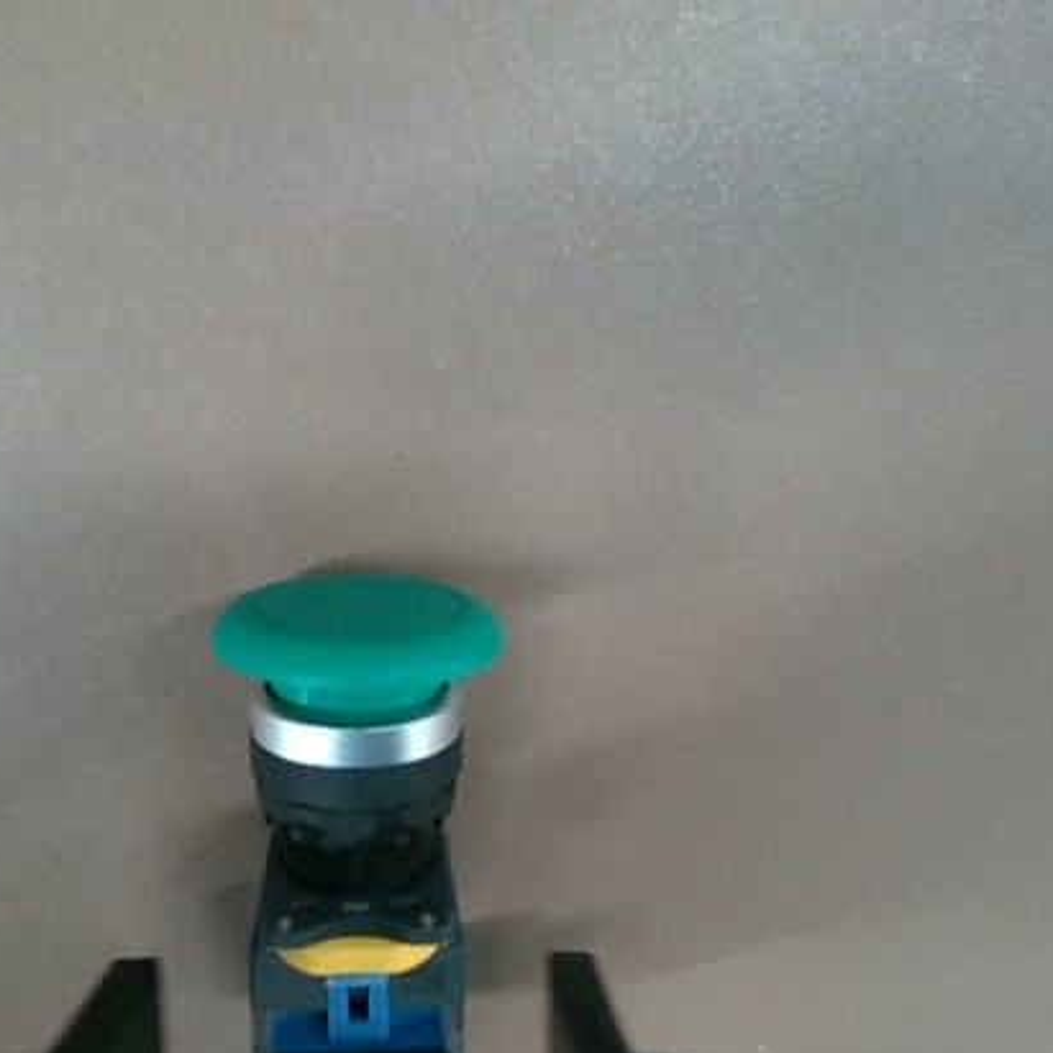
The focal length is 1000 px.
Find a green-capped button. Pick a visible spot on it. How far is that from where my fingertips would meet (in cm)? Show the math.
Where the fingertips would meet: at (355, 1001), depth ≈ 16.4 cm
Green-capped button: at (349, 646), depth ≈ 12.4 cm
Forward = object depth - fingertip depth = 12.4 - 16.4 = -4.0 cm
Right of the fingertips ≈ 0.2 cm
Down from the fingertips ≈ -6.0 cm
Total distance = √(forward² + right² + down²) = √((-4.0)² + 0.2² + (-6.0)²) = 7.2 cm
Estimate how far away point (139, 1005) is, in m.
0.15
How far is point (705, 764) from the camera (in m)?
0.16
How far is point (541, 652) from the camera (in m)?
0.15
